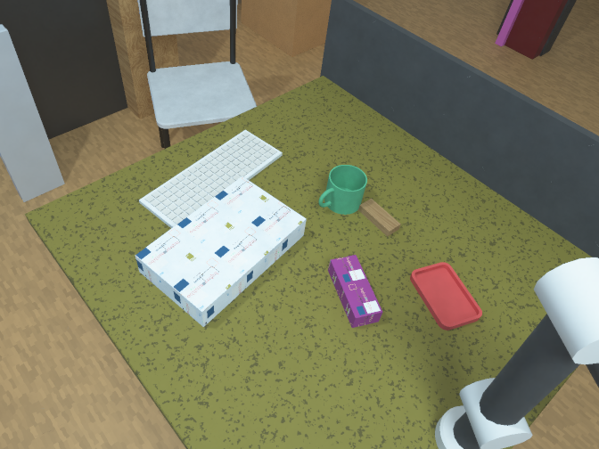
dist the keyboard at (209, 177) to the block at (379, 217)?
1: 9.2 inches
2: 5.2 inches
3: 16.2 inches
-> 3
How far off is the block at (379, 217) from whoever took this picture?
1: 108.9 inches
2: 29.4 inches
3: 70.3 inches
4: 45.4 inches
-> 4
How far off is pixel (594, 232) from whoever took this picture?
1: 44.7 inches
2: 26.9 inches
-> 1
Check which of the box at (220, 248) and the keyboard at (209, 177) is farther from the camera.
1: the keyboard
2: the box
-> 1
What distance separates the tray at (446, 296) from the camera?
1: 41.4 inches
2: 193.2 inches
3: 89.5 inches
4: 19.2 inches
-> 1
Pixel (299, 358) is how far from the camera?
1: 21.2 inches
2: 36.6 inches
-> 2
